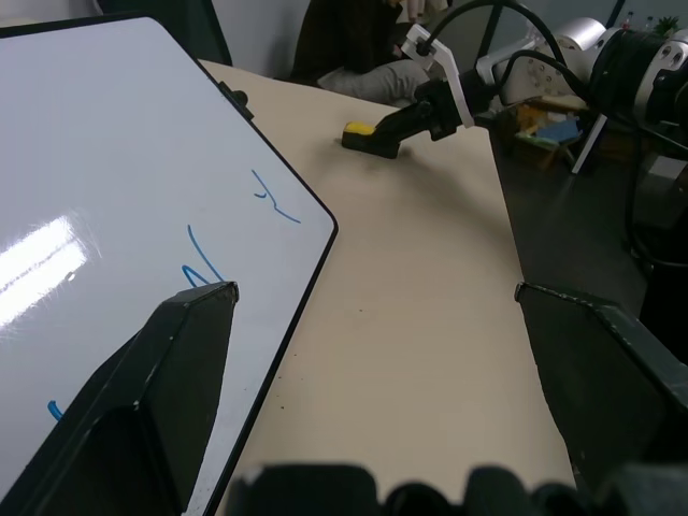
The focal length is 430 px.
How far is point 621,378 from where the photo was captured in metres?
0.07

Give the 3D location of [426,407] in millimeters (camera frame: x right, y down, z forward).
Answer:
(45, 79, 228)

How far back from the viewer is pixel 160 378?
6.3cm

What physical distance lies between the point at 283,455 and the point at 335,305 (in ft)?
0.35

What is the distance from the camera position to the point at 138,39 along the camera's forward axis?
0.26 meters

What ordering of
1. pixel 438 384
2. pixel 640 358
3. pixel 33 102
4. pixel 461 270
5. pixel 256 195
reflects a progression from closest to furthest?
1. pixel 640 358
2. pixel 33 102
3. pixel 438 384
4. pixel 256 195
5. pixel 461 270

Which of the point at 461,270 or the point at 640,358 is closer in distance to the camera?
the point at 640,358

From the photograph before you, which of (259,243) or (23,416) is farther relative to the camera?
(259,243)

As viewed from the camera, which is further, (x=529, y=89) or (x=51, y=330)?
(x=529, y=89)

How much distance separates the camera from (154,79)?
0.829 ft

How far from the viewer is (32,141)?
176mm

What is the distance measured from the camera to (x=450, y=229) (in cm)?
38.6

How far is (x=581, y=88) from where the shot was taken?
1.138 feet

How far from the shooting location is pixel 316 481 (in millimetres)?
48

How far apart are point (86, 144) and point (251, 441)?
0.16 metres

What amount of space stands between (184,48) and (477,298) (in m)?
0.27

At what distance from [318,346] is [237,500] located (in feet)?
0.66

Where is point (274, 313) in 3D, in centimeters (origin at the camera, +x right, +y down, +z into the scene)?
(-4.0, 3.0, 24.5)

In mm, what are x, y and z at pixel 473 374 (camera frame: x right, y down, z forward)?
(77, 68, 252)

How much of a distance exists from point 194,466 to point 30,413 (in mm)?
98

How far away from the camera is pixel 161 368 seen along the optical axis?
6.3 centimetres

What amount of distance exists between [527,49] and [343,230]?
0.22 metres

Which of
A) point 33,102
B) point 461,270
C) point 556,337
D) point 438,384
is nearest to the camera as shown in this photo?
point 556,337
